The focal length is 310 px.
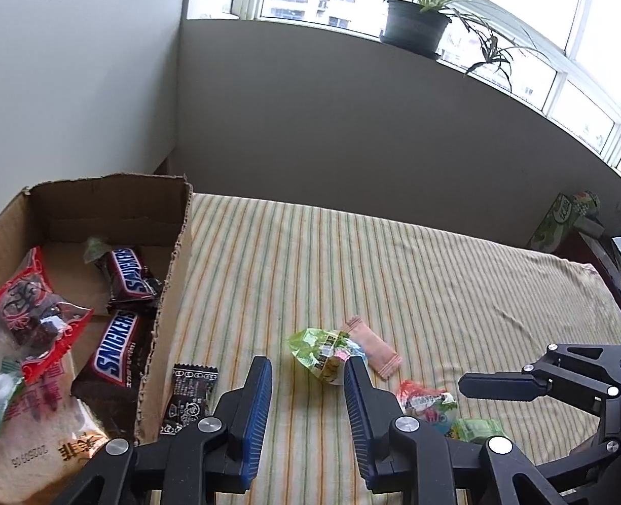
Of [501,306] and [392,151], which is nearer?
[501,306]

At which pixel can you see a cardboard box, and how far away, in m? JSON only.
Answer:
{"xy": [171, 273], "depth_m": 0.145}

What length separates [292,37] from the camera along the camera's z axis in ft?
1.732

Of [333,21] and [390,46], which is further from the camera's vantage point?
[333,21]

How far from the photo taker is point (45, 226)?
206mm

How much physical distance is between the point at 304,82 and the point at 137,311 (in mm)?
589

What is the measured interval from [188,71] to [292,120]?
260 millimetres

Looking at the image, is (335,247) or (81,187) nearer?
(81,187)

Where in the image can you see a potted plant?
[417,25]

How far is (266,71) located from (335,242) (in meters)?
0.485

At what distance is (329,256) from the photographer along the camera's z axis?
27.2 cm

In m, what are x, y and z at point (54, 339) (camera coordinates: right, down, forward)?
(-0.125, 0.038, 0.109)

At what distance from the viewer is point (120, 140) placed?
0.412m

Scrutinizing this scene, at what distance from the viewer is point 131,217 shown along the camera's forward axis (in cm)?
22.3

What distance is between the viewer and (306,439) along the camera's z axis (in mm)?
152

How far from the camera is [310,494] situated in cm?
12.6

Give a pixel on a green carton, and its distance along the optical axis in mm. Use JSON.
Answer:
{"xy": [562, 217], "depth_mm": 734}

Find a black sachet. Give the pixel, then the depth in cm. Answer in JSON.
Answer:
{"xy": [189, 394], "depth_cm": 15.0}

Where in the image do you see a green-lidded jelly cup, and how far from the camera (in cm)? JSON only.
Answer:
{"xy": [321, 351], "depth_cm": 18.0}

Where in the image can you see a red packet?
(30, 314)

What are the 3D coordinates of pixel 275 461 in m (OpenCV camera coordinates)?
(-0.019, 0.110, 0.138)

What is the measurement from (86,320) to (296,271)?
16.1 cm

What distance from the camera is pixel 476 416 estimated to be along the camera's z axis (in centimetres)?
17.8
